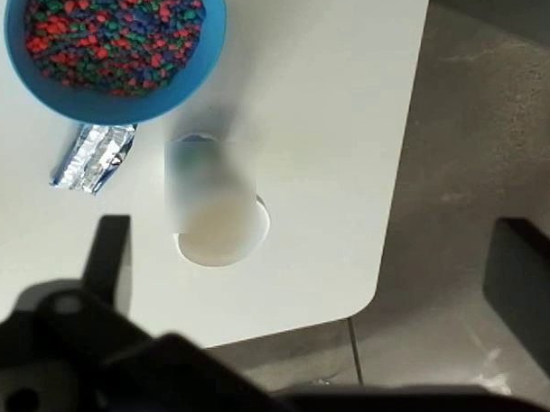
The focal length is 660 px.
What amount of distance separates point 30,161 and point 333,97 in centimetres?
31.7

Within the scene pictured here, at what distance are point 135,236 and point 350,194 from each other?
10.11 inches

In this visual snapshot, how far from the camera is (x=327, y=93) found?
0.692m

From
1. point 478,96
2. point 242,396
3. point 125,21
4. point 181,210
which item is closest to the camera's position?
point 242,396

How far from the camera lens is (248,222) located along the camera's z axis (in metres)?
0.612

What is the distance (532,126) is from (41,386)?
2.076 meters

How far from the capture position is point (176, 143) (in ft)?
2.160

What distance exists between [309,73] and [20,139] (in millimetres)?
292

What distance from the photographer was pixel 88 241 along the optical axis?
2.332 ft

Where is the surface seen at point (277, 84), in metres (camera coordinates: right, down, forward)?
(0.002, -0.122, 0.665)

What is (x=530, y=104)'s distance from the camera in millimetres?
1960

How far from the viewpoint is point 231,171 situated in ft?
2.015

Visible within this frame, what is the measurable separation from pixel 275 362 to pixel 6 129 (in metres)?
1.780

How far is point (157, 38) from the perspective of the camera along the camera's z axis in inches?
21.49

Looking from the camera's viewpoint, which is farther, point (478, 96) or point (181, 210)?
point (478, 96)

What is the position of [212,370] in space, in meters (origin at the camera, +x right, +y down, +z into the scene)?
(-0.009, 0.022, 0.091)

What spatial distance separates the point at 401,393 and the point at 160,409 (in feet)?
0.118

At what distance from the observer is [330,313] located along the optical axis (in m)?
0.928

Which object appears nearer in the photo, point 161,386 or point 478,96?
point 161,386

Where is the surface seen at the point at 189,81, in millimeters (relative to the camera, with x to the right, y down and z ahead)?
(-75, -108, 567)

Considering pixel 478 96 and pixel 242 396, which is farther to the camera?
pixel 478 96

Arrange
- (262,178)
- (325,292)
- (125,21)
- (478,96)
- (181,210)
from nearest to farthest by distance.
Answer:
(125,21) → (181,210) → (262,178) → (325,292) → (478,96)

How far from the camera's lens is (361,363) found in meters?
2.520
